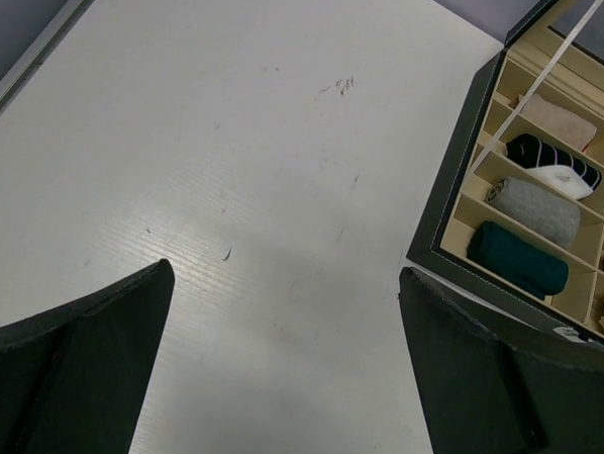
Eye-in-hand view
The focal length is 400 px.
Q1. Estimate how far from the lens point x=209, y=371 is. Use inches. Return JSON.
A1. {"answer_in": 12.5}

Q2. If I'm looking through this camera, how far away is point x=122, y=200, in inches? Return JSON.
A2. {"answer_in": 13.0}

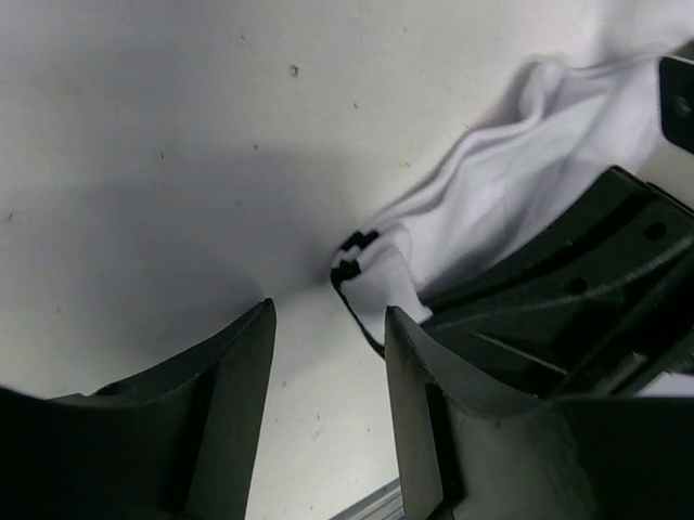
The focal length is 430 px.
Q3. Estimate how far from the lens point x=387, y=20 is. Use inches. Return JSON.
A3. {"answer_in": 4.9}

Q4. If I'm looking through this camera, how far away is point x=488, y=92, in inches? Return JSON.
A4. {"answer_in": 6.6}

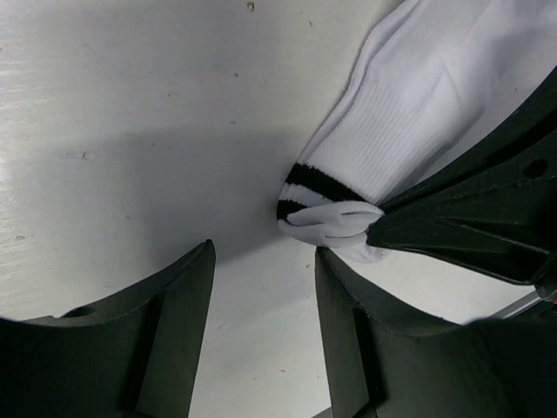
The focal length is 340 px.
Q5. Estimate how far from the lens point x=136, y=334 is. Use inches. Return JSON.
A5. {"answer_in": 2.8}

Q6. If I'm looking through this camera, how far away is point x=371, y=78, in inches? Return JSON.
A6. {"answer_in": 5.9}

